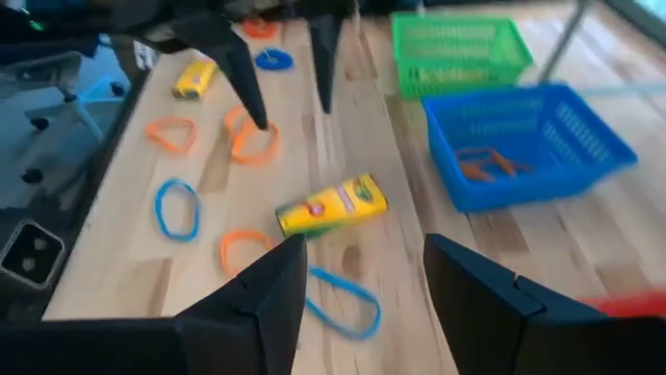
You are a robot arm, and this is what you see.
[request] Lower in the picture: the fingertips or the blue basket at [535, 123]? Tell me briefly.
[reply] The fingertips are lower in the picture.
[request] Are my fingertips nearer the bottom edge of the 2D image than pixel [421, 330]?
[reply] No.
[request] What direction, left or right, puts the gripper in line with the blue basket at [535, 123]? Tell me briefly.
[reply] Confirmed: right.
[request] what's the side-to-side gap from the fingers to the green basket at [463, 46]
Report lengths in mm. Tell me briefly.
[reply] Close to 158 millimetres to the right.
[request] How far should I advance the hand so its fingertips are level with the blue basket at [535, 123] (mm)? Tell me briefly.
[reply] 270 millimetres along the approach axis.
